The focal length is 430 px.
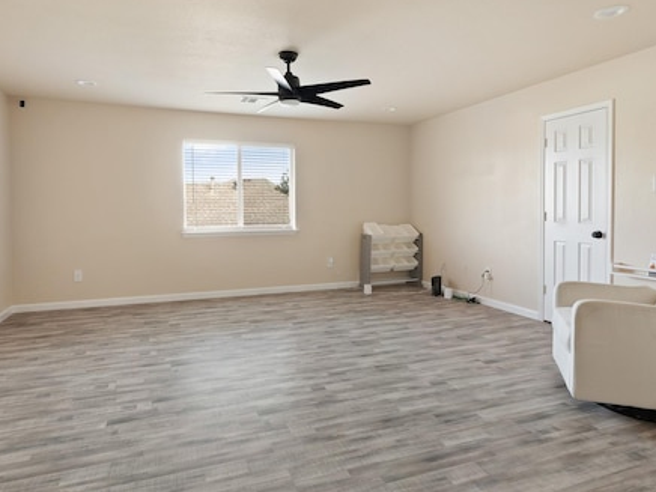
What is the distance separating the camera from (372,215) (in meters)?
6.41

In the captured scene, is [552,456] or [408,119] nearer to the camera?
[552,456]

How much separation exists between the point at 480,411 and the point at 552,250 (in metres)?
2.50

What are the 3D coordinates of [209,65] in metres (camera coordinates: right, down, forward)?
(-1.03, -1.57, 3.54)

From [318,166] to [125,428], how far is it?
4.37m

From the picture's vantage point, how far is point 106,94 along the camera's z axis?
14.3 ft

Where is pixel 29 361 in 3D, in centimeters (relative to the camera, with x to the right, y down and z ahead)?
(-232, 89, 322)

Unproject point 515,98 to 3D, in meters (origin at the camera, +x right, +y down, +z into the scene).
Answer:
(2.03, -1.62, 4.70)

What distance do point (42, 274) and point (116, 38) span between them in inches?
122

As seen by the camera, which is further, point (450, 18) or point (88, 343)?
point (88, 343)

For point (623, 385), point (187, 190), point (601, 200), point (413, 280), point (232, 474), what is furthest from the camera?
point (413, 280)

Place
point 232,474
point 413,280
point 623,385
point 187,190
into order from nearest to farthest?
1. point 232,474
2. point 623,385
3. point 187,190
4. point 413,280

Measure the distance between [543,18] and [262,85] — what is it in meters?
2.52

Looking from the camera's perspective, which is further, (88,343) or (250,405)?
(88,343)

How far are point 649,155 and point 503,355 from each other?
6.56ft

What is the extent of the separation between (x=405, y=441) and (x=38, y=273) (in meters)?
4.50

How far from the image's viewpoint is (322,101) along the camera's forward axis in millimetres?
3439

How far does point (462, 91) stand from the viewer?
4.64m

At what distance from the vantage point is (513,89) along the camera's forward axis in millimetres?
4613

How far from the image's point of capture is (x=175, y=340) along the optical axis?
12.4ft

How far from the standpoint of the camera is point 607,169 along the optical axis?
3869 mm

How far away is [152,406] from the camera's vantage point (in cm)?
255

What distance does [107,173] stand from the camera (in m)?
4.88
